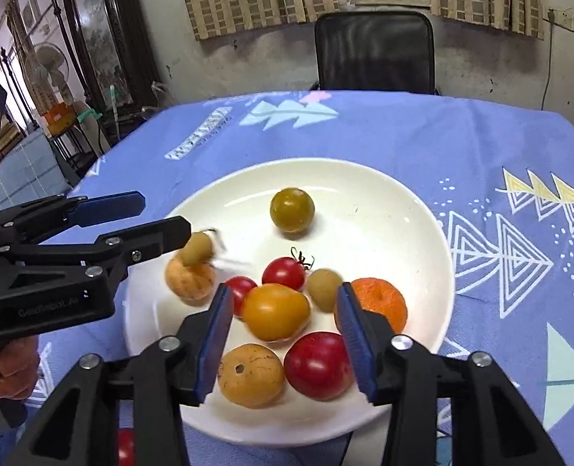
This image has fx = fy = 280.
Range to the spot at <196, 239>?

About 20.8 centimetres.

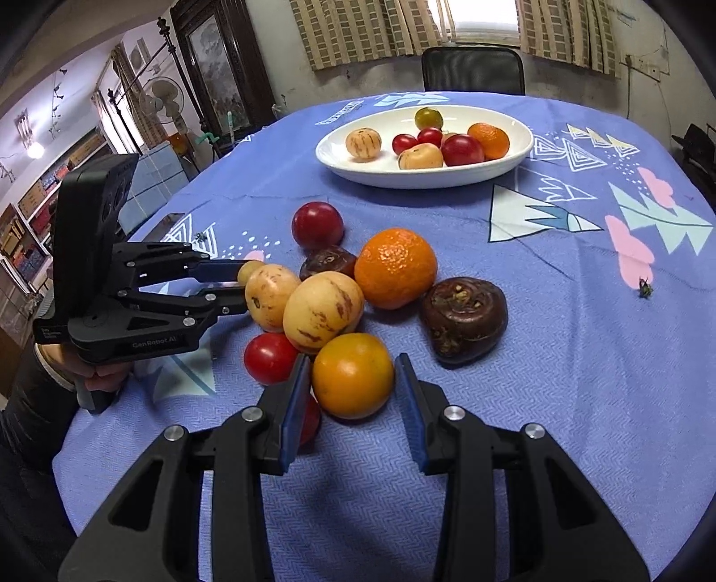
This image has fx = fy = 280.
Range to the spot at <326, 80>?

About 122.4 centimetres.

